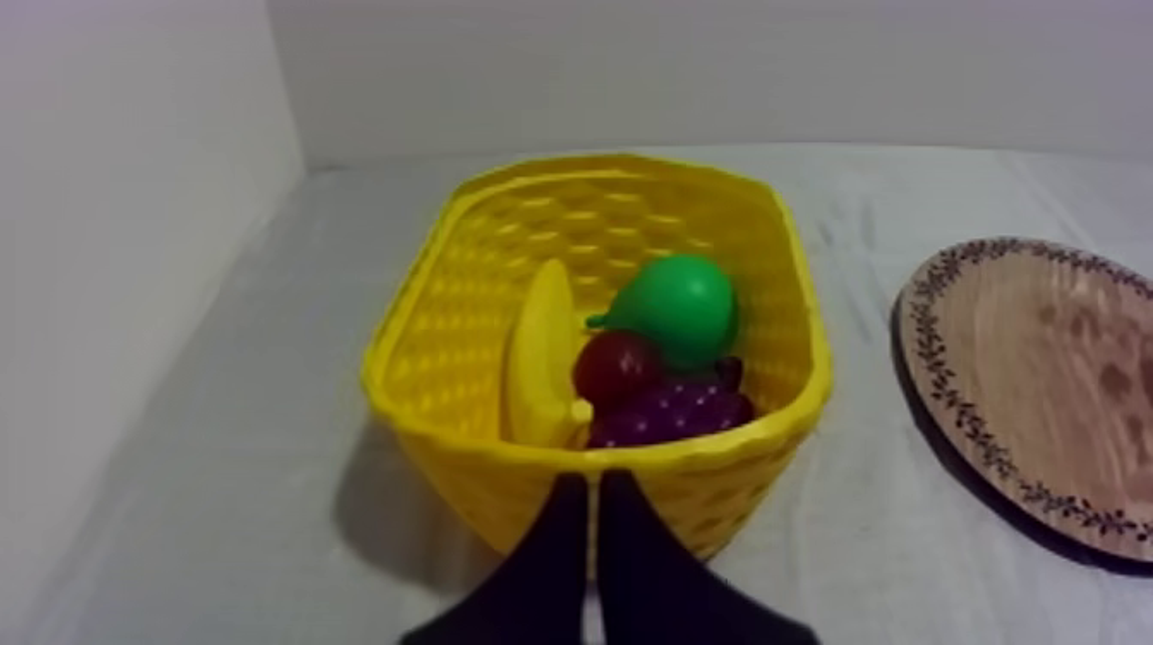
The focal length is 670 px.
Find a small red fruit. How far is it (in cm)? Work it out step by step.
Pixel: (615, 367)
Opposite edges: (575, 389), (649, 342)
Size in pixels = √((649 - 575)² + (389 - 342)²) = 88 px
Physical size ≈ 4.7 cm
Depth = focal length · physical size / size in pixels = 670 · 4.7 / 88 = 35.8 cm
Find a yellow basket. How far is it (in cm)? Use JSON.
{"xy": [776, 241], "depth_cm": 33.3}
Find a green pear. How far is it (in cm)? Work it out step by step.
Pixel: (682, 306)
Opposite edges: (628, 283), (737, 334)
Size in pixels = √((737 - 628)² + (334 - 283)²) = 120 px
Physical size ≈ 6.8 cm
Depth = focal length · physical size / size in pixels = 670 · 6.8 / 120 = 38.0 cm
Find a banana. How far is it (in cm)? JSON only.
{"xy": [543, 343], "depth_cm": 38.7}
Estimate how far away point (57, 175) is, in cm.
32.3
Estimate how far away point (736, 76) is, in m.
0.612
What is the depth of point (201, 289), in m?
0.496
